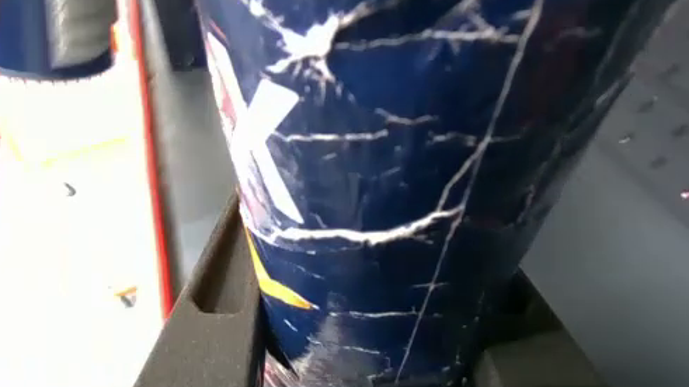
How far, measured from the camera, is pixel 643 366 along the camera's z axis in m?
0.238

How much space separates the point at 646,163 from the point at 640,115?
1.17 inches

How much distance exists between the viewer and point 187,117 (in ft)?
1.156

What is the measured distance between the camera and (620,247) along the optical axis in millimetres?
288

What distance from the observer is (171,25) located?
0.345m

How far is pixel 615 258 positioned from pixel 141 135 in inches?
12.87

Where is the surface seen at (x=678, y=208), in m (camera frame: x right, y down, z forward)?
(0.196, 0.009, 0.281)

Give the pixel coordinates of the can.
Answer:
(428, 147)

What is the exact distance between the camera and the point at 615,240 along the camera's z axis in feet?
0.959

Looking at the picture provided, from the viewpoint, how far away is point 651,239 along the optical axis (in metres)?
0.291

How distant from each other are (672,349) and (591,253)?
62mm

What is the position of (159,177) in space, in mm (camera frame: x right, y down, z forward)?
(-127, -11, 304)

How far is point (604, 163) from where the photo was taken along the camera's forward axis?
0.321 meters

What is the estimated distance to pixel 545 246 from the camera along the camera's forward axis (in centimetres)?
28.5

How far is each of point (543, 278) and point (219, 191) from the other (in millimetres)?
205
